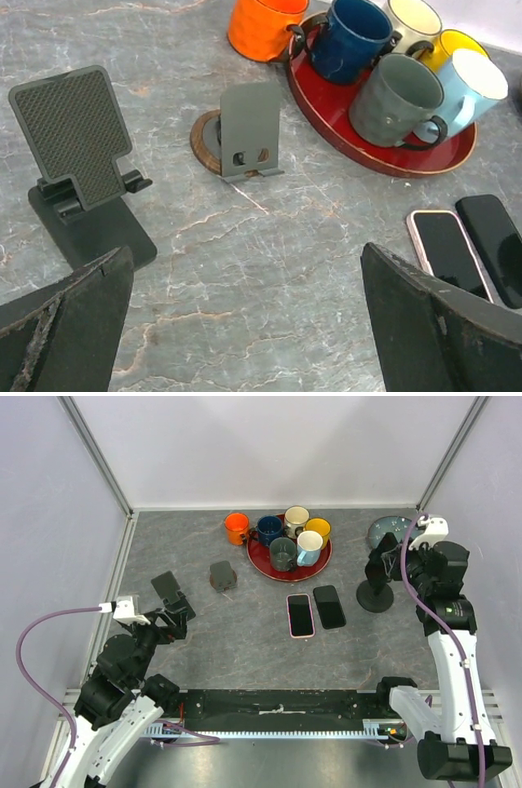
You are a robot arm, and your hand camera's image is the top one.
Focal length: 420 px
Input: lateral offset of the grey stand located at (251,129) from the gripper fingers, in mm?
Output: right by 2
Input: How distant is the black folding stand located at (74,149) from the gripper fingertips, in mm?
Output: 200
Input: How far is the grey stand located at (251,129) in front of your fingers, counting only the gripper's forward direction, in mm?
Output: 255
